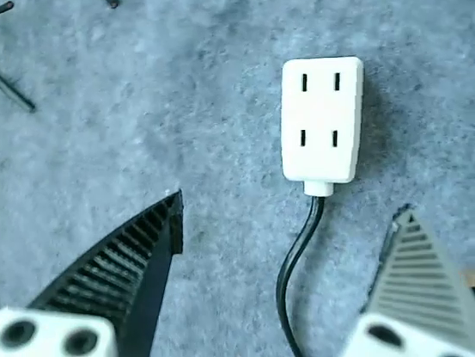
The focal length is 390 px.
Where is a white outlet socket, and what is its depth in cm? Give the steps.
Position in the image: (322, 120)
Endpoints: (322, 58), (322, 181)
Size in pixels = 181 - 58 = 123 px
Physical size: about 4.5 cm
Depth = focal length * physical size / size in pixels = 390 * 4.5 / 123 = 14.3 cm
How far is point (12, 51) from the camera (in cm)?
21.9
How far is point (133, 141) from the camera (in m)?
0.20
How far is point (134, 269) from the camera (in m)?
0.10
